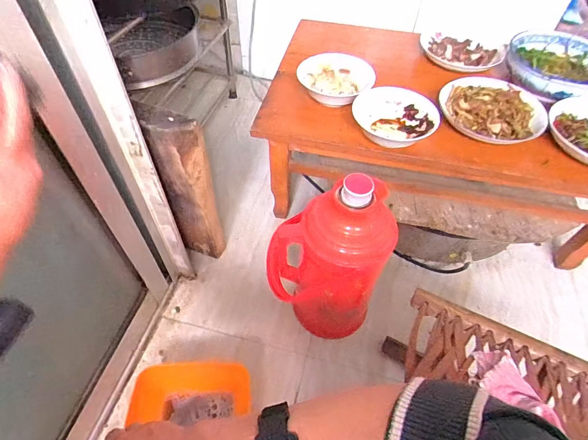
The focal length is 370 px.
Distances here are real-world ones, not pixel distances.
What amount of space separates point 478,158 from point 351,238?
1.047 feet

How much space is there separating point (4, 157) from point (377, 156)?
55.8 cm

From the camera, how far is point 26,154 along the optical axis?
340mm

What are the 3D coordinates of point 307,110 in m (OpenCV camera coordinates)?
(0.028, -0.234, 0.786)

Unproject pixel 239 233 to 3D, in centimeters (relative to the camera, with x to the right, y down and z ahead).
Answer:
(-14.0, 3.6, 94.1)

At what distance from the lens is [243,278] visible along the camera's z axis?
862 millimetres

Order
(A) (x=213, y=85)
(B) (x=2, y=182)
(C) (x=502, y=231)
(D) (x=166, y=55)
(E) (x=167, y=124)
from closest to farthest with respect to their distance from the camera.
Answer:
(B) (x=2, y=182) → (E) (x=167, y=124) → (C) (x=502, y=231) → (D) (x=166, y=55) → (A) (x=213, y=85)

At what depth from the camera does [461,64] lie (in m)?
0.855

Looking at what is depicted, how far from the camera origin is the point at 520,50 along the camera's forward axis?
858 millimetres

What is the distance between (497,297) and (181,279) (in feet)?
2.388

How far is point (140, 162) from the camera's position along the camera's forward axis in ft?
1.858

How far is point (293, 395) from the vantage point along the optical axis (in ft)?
2.287

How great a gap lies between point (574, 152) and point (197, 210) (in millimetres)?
695

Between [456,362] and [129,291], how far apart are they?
561 mm

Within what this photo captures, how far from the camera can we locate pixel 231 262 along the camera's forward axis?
2.901 feet

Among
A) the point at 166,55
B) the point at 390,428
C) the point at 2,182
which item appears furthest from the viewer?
the point at 166,55

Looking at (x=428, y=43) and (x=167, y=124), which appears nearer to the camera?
(x=167, y=124)

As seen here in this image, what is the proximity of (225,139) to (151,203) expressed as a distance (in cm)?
59.5

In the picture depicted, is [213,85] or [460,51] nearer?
[460,51]

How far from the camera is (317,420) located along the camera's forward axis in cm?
29.3

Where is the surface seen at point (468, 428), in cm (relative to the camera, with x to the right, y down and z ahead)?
(12.0, 14.3, 25.3)

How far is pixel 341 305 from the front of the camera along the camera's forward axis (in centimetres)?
65.9
